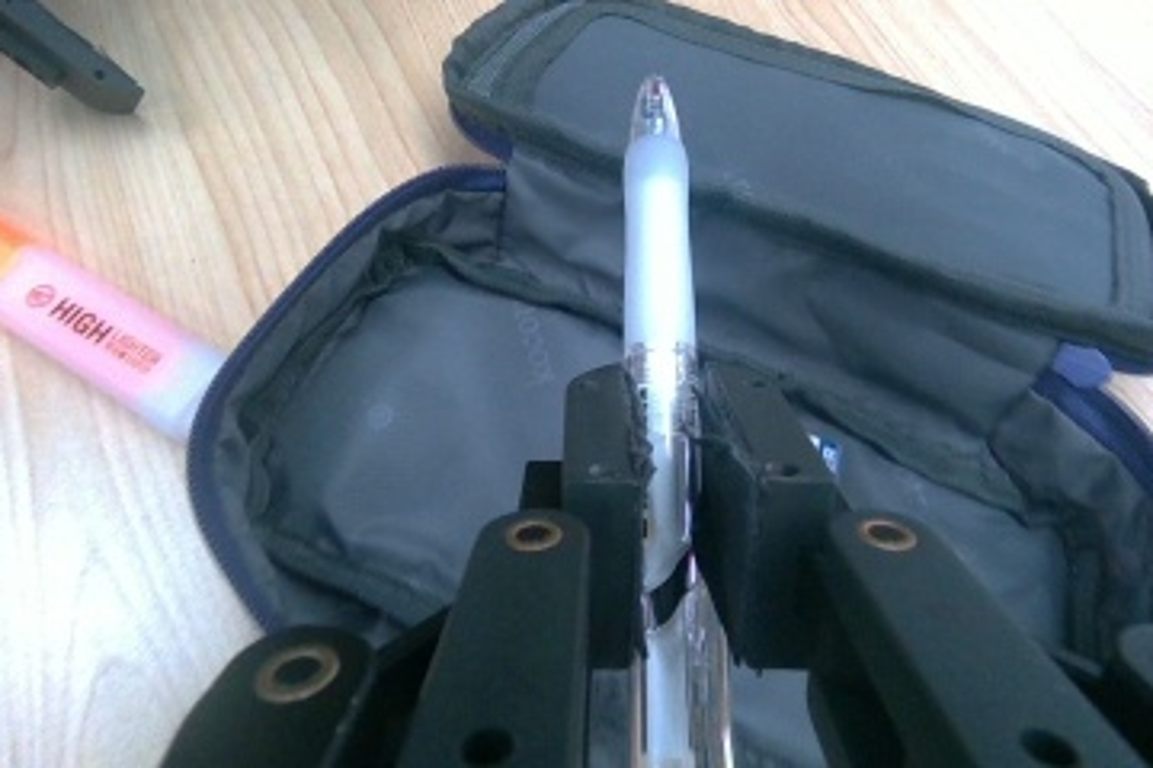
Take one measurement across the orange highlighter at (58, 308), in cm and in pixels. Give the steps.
Physical size ≈ 2.4 cm
Endpoints: (36, 344), (82, 270)
Apparent size = √((82 - 36)² + (344 - 270)²) = 87 px
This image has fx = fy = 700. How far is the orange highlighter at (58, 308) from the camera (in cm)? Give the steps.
Distance = focal length · physical size / apparent size = 700 · 2.4 / 87 = 19.3 cm
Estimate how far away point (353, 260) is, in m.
0.182
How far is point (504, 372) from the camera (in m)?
0.193
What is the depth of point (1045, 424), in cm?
17.7
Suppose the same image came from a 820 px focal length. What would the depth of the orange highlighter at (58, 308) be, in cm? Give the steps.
Distance = focal length · physical size / apparent size = 820 · 2.4 / 87 = 22.6 cm
